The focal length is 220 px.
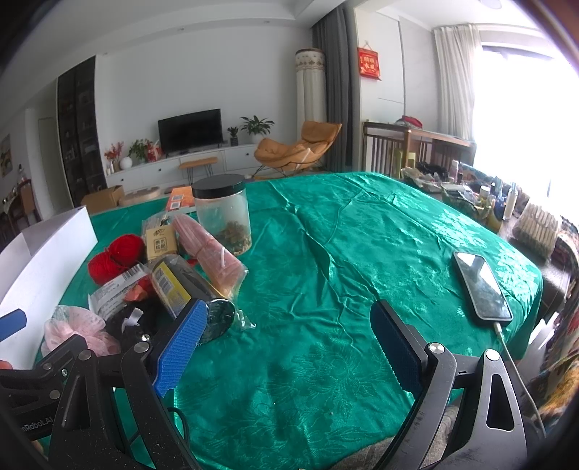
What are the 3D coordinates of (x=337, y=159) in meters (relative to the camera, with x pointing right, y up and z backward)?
(0.655, 1.005, -2.662)

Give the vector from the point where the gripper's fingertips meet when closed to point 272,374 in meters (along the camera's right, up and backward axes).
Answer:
(-0.014, -0.091, -0.052)

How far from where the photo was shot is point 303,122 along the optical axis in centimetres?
249.2

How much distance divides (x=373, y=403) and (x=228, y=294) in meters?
0.184

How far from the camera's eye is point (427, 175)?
862 millimetres

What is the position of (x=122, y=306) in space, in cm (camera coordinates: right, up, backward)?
(-21.8, -8.9, -22.9)

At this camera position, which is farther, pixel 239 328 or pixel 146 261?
pixel 146 261

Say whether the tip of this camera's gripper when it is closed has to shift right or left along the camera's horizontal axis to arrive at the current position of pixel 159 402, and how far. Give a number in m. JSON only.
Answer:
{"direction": "left", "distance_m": 0.038}

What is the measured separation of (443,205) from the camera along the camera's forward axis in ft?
1.705

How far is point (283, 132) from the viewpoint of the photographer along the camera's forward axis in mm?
2853

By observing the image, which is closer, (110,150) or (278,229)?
(278,229)

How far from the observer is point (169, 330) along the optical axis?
0.078 metres

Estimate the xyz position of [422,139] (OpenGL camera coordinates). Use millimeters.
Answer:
(1871, 1370, -2426)

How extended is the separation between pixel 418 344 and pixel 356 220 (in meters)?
0.403

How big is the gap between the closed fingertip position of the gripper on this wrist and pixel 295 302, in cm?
14.1

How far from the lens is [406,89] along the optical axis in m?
2.154

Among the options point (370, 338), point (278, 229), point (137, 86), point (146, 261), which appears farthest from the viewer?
point (137, 86)

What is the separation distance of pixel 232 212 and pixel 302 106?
2825 millimetres

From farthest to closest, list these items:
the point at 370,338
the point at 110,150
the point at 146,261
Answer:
the point at 110,150 > the point at 146,261 > the point at 370,338

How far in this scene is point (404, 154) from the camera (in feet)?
5.833

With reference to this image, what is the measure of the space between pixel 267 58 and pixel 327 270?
320.1 centimetres

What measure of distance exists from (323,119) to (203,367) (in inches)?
118.01

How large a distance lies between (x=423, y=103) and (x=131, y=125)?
4072mm

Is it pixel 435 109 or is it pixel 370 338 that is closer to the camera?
pixel 370 338

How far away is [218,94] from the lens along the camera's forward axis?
7.835ft

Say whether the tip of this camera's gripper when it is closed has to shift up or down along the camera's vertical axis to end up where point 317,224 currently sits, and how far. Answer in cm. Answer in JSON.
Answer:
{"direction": "up", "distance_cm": 6.5}

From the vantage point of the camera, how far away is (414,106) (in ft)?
7.533
